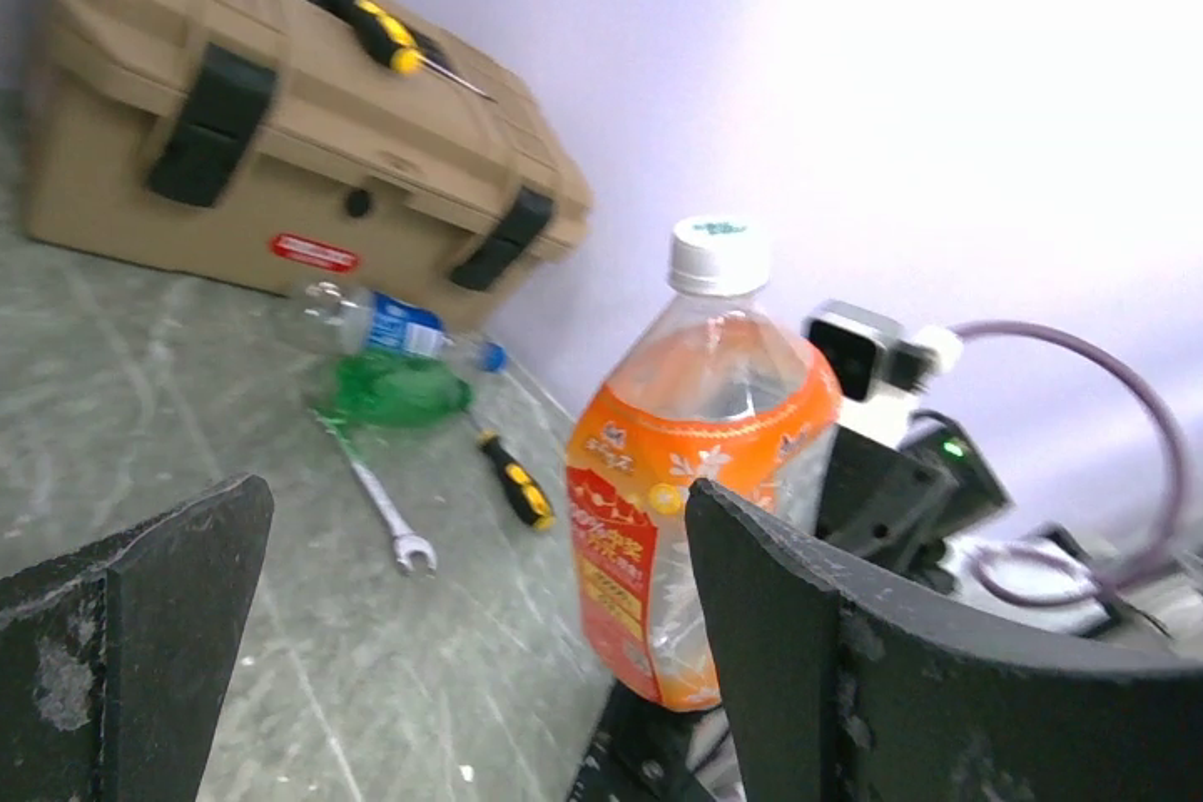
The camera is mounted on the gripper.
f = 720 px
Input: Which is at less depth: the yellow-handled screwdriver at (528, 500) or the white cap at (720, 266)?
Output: The white cap
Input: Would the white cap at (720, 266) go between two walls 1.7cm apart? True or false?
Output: False
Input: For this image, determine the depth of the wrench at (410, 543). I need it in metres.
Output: 0.550m
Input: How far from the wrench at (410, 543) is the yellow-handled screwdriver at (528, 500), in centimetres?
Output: 13.5cm
